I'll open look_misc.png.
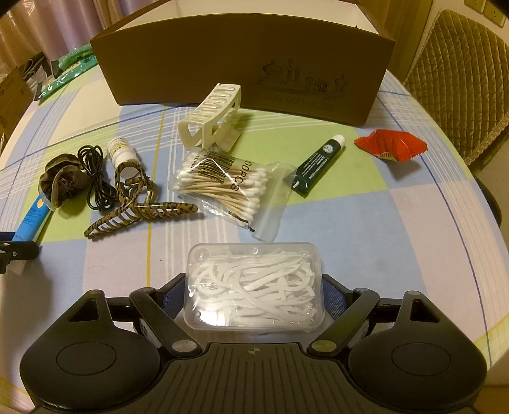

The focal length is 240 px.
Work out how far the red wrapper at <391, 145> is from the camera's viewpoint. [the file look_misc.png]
18.9 cm
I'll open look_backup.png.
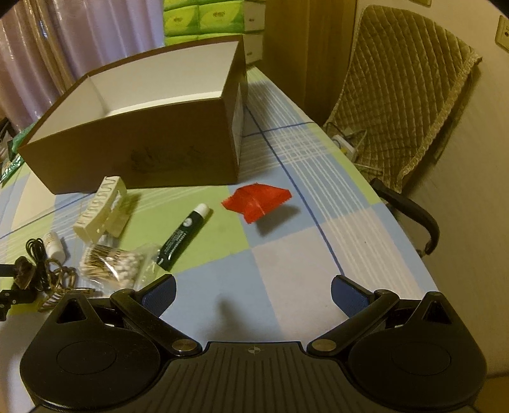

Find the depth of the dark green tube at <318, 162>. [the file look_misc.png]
20.0 cm
